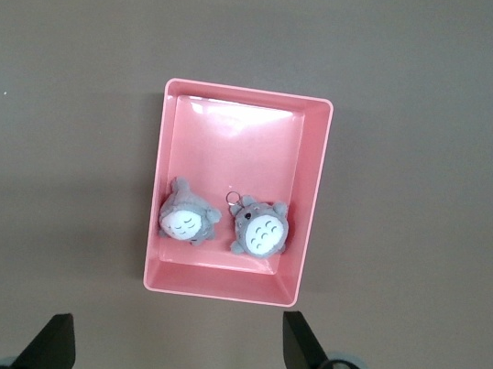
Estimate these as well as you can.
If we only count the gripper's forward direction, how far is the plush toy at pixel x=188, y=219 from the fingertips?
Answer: The plush toy at pixel x=188, y=219 is 39 centimetres ahead.
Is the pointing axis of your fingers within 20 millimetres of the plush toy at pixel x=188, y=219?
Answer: no
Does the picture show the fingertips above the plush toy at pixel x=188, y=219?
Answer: No.
